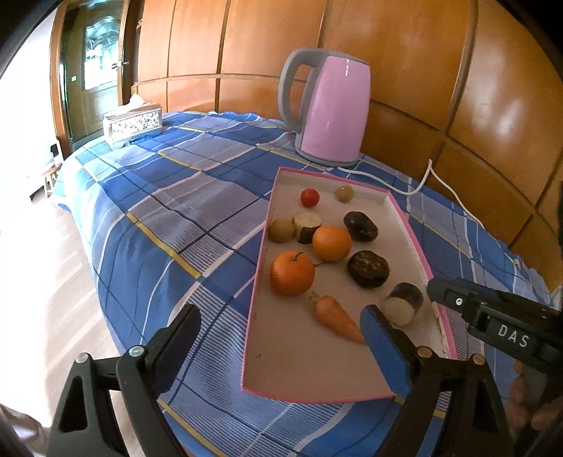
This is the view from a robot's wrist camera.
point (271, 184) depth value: 34 centimeters
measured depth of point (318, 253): 22 centimeters
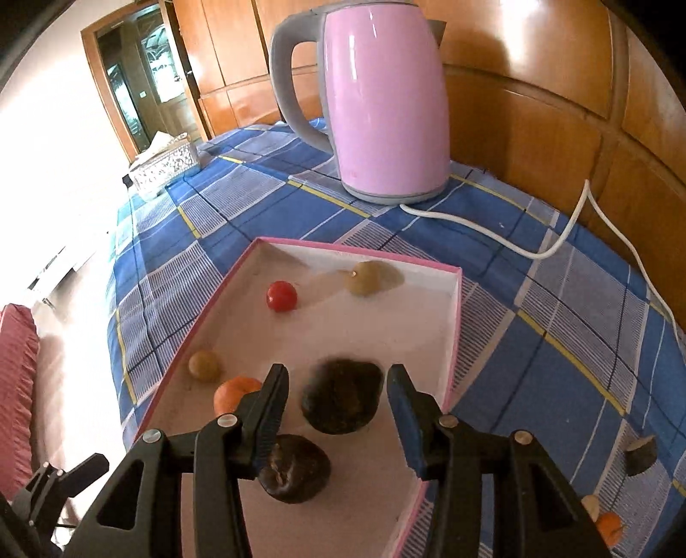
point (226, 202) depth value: 37 centimeters
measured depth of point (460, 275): 18 centimeters
